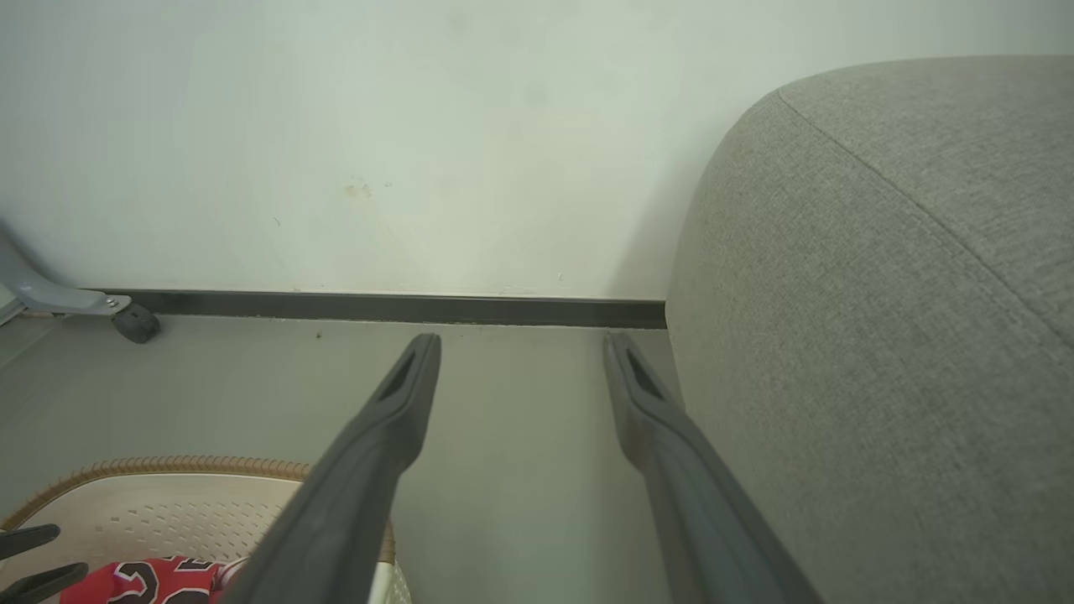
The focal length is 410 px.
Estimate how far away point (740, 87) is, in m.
0.354
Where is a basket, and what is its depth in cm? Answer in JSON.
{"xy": [167, 504], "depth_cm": 31.3}
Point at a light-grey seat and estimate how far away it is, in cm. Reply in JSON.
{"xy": [882, 294], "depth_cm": 14.6}
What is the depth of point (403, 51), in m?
0.369
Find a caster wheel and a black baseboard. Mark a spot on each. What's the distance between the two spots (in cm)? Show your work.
Caster wheel: at (134, 323), depth ≈ 59.0 cm
Black baseboard: at (403, 309), depth ≈ 58.5 cm
Difference in the image plane ≈ 41.5 cm
Depth difference = 59.0 - 58.5 = 0.5 cm
Distance = √(difference in the image plane² + depth difference²) = √(41.5² + 0.5²) = 41.5 cm
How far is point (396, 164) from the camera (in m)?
0.446
